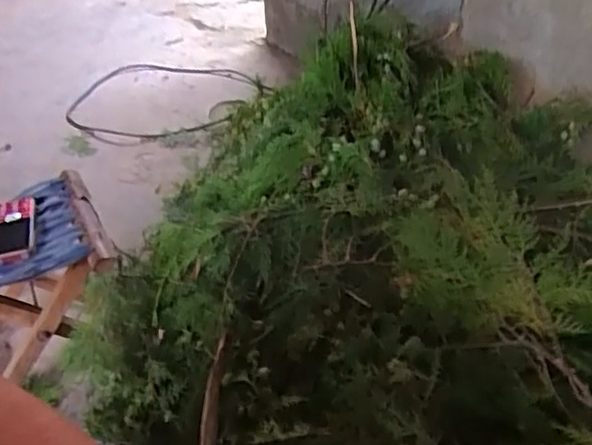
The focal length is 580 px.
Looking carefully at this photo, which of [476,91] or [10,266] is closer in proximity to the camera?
[10,266]

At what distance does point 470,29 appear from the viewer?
1133 mm

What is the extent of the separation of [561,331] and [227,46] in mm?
1427

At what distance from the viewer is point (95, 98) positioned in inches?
58.49

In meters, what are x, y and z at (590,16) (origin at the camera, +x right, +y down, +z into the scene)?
(0.535, -0.374, 1.034)

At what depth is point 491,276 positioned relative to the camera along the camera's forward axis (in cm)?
55.3

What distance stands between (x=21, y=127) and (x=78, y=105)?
14.7 cm

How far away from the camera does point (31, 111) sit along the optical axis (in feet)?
4.834

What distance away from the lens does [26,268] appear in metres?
0.767

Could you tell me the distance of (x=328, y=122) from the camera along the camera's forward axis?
93.3 cm

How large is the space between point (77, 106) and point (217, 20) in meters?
0.706

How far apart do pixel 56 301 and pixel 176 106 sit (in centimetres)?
78.4

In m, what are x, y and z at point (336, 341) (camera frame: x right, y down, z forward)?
(0.047, 0.135, 0.659)

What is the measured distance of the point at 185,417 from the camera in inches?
31.00

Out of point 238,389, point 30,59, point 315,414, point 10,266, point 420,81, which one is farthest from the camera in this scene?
point 30,59

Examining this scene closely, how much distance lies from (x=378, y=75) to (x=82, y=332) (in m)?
0.632

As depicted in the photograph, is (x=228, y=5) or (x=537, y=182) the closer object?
(x=537, y=182)

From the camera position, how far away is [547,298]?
516mm

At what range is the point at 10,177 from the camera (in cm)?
128.4

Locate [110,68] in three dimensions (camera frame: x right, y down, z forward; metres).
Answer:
(-0.484, -0.402, 1.510)

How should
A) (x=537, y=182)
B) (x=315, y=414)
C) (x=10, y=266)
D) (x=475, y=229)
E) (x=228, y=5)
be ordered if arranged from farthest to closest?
(x=228, y=5)
(x=537, y=182)
(x=10, y=266)
(x=315, y=414)
(x=475, y=229)

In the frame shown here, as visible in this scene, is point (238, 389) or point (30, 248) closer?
point (238, 389)

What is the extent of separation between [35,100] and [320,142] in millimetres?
969
